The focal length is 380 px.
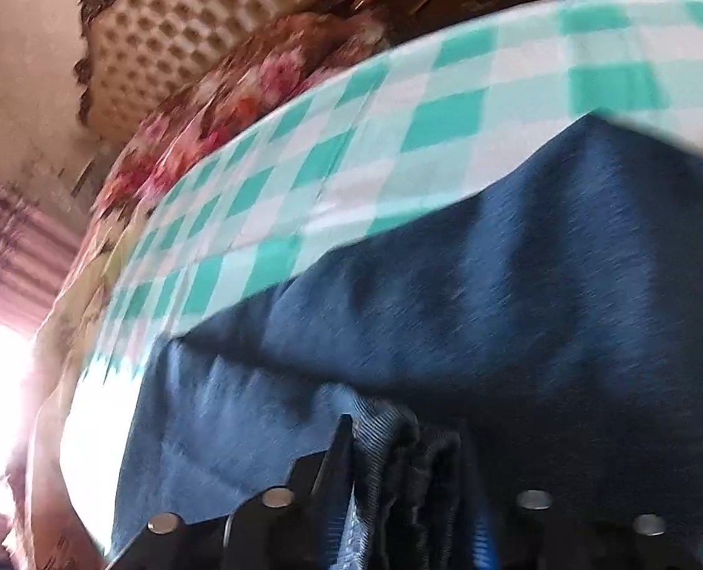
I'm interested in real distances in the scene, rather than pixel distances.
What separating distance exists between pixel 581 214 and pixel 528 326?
0.043 metres

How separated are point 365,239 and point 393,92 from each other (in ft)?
0.667

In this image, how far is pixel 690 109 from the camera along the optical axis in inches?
4.86

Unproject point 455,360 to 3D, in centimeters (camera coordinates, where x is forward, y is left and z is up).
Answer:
(12.6, -3.6, -2.6)

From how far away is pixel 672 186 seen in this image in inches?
3.67

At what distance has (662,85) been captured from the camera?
14.0 cm

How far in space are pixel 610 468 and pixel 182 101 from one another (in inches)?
73.80

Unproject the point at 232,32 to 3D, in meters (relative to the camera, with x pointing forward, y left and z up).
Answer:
(1.317, 0.546, 1.084)

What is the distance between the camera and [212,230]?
0.414 metres

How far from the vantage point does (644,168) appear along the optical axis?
0.327 feet

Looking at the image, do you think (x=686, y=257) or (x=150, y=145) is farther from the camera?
(x=150, y=145)

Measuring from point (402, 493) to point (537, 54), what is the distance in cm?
28.7

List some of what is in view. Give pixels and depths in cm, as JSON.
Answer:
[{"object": "pants", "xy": [401, 517], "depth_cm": 9.8}, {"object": "floral bedspread", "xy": [234, 107], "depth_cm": 85.8}]

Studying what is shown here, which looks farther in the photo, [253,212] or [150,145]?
[150,145]

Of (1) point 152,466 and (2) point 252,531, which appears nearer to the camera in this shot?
(2) point 252,531

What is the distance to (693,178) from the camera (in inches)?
3.54

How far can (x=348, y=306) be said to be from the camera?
6.57 inches

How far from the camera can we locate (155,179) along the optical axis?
0.863 meters
